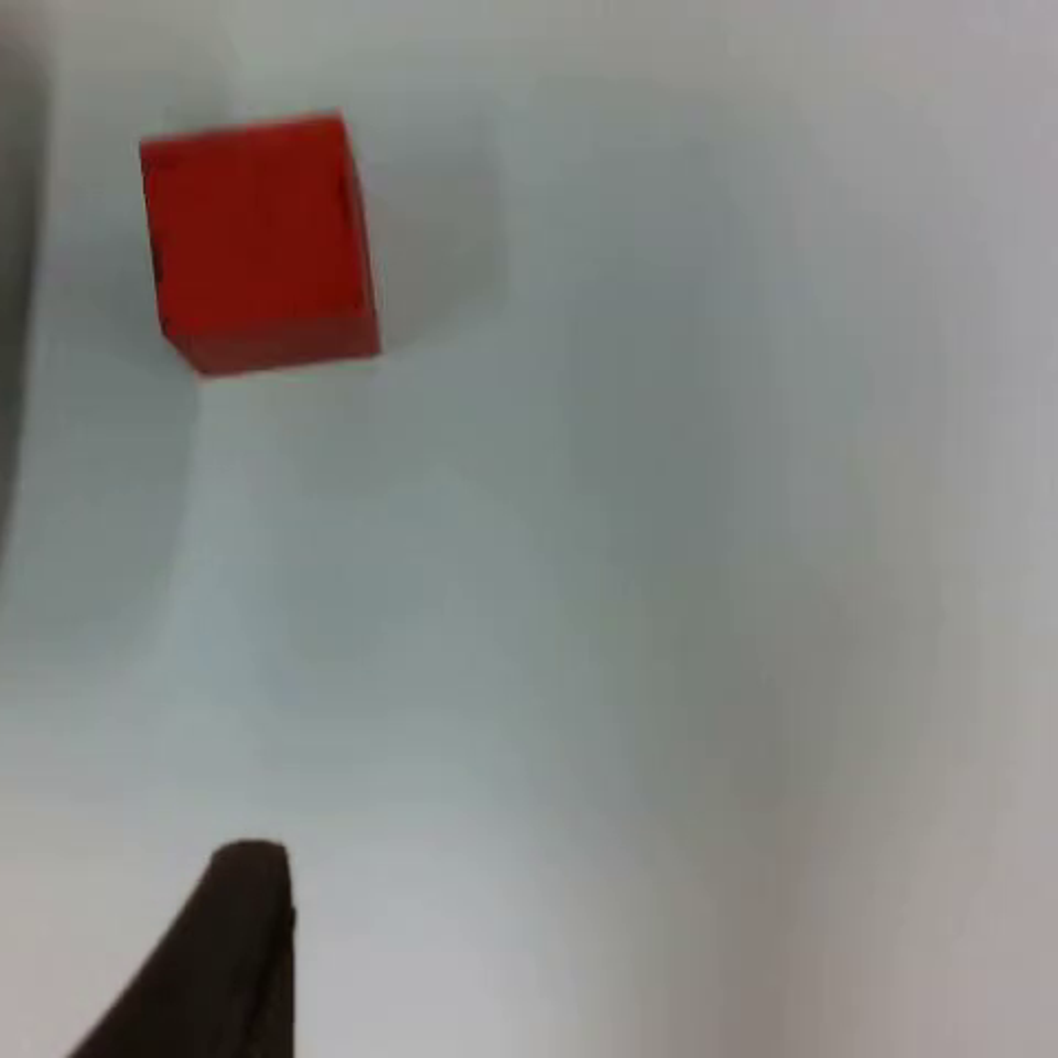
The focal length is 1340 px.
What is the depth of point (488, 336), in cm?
36.0
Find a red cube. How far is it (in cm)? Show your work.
Position in the image: (261, 270)
Endpoints: (243, 129), (275, 367)
Size in pixels = sqrt((275 - 243)**2 + (367 - 129)**2) = 240 px
Physical size ~ 6.0 cm
Distance = focal length * physical size / size in pixels = 1340 * 6.0 / 240 = 33.5 cm
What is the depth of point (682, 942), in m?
0.338
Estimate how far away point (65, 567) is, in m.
0.364
